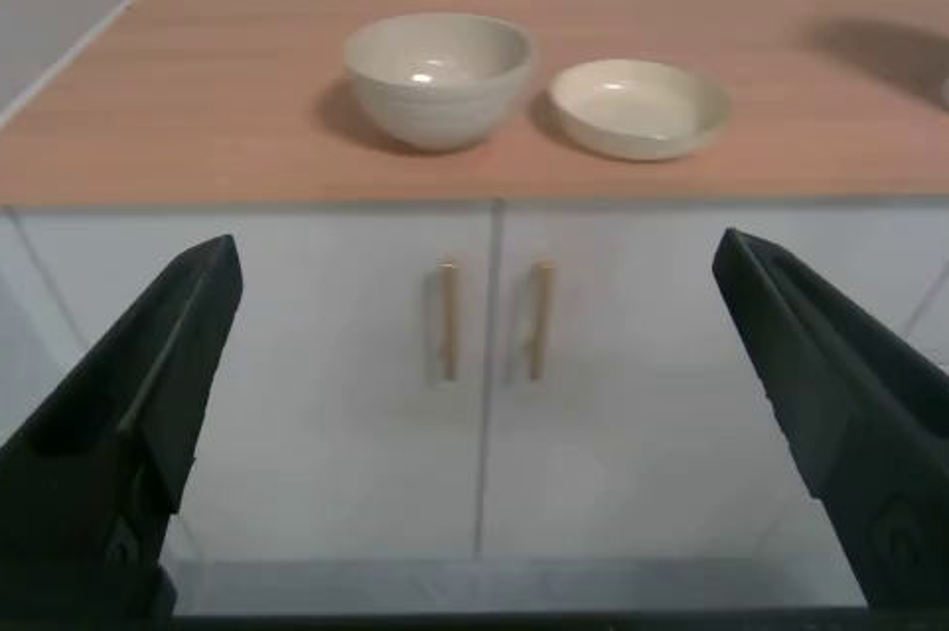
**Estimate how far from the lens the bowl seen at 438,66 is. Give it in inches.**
20.8 inches

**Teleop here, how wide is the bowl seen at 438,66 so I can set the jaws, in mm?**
120 millimeters

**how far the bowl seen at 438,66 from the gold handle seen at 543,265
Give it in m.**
0.186 meters

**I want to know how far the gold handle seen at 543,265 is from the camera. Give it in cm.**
53.1 centimeters

